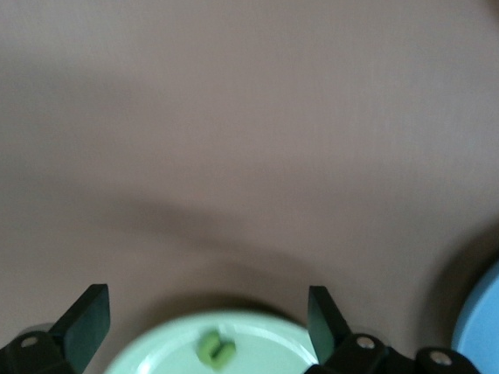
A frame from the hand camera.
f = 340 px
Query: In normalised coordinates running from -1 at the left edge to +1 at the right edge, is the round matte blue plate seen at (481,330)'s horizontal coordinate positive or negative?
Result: positive
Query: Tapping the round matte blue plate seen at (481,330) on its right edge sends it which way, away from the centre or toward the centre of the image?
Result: toward the centre
